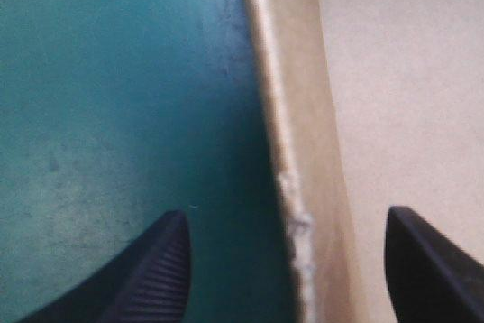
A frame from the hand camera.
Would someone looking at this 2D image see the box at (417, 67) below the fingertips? No.
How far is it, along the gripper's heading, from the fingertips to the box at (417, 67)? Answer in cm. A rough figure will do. 8 cm.
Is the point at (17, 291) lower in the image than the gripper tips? Yes.
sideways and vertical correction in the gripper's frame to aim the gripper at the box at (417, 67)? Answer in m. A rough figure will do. Right 0.05 m, then up 0.03 m.
